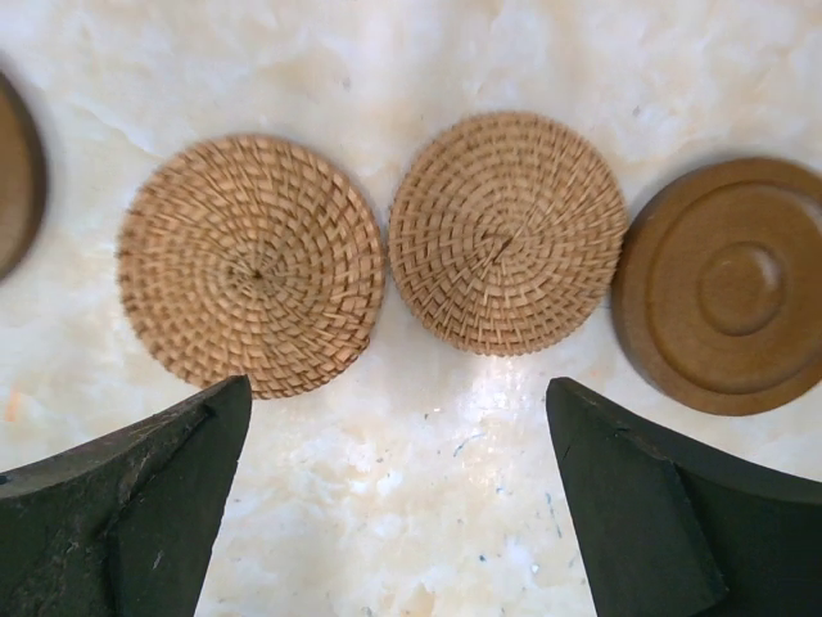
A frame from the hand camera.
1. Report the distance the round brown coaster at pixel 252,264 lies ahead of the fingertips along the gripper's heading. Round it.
Around 6 cm.
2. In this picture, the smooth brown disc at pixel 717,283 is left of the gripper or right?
Right.
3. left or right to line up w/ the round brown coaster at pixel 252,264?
Left.
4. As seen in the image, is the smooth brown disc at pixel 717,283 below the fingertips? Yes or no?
No.
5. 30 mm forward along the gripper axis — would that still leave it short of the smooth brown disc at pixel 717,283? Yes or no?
Yes.
